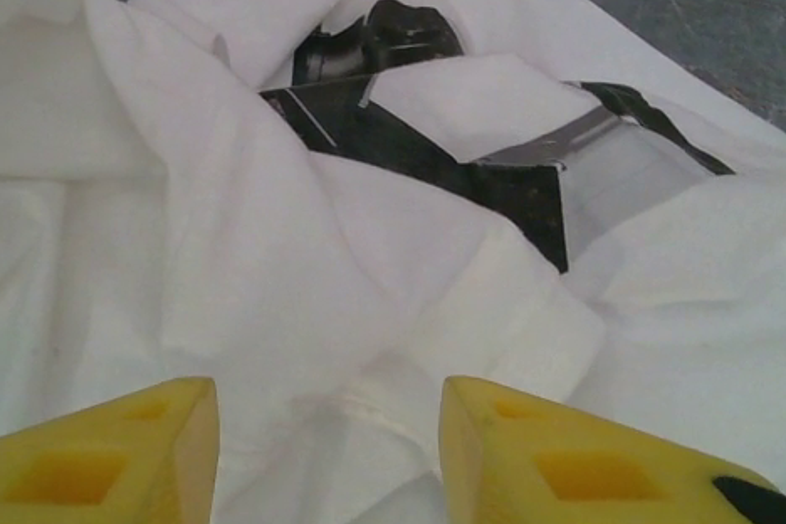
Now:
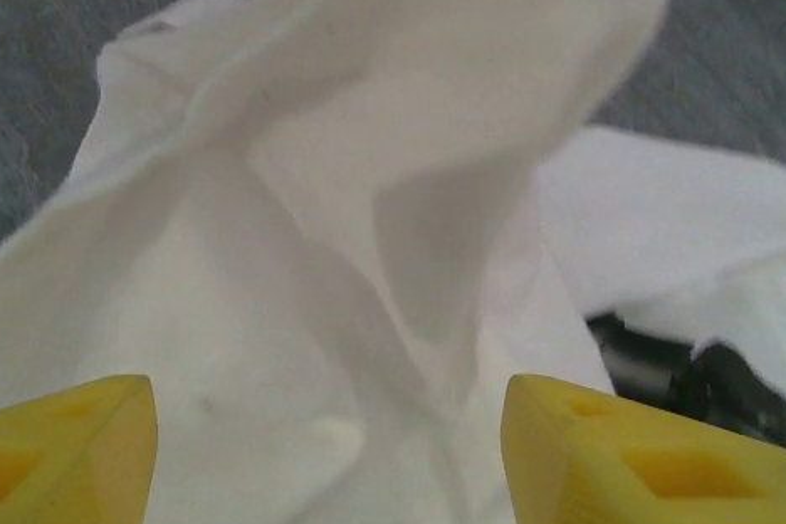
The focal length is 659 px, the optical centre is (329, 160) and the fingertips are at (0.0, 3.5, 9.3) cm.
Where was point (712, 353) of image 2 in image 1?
[376, 9]
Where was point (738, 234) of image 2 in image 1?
out of view
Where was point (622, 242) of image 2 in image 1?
out of view
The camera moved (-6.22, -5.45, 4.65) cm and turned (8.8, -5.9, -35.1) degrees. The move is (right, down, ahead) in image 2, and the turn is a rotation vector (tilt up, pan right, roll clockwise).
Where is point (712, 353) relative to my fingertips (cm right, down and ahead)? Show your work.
In image 1: (376, 9)
Lens distortion: small
Corrected for the turn = (376, 9) rotated by (-8.8, 5.9, 35.1) degrees = (488, 179)
Shift in x = 488 - 712 = -224 px
Pixels from centre = 488 - 329 = 159 px
Depth = (focal length · move right - pixels from centre · move ahead) / shift = (659 · (-6.22) - 159 · 4.65) / (-224) = (-4098.98 - 739.35) / (-224) = -4838.33 / (-224) = 21.6 cm
Right of the camera ≈ 12.7 cm
Down from the camera ≈ 6.4 cm
From the fingertips = (right, down, depth) - fingertips = (12.7, 6.4, 21.6) - (0.0, 3.5, 9.3) = (12.7, 2.9, 12.3) cm
Between the fingers? no
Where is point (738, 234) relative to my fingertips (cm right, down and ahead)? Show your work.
In image 1: out of view, so can't triangulate
Depth ≈ 25.8 cm
Right of the camera ≈ 16.2 cm
Down from the camera ≈ 2.9 cm
From the fingertips = (right, down, depth) - fingertips = (16.2, 2.9, 25.8) - (0.0, 3.5, 9.3) = (16.2, -0.6, 16.5) cm
Between the fingers? no
